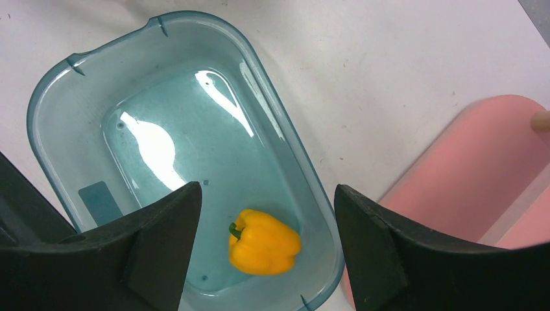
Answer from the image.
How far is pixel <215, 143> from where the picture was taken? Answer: approximately 0.383 meters
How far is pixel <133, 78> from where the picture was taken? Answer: approximately 0.350 meters
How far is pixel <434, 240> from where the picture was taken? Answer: approximately 0.074 meters
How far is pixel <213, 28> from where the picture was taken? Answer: approximately 0.297 meters
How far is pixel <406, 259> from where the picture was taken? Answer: approximately 0.071 meters
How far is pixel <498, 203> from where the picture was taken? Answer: approximately 0.403 meters
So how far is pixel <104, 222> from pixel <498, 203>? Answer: approximately 0.524 meters
